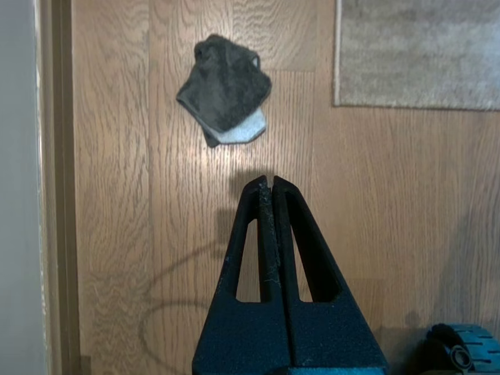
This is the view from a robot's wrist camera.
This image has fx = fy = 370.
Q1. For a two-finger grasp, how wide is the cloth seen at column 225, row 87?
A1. 118 mm.

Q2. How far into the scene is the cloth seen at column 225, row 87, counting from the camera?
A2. 520 mm.

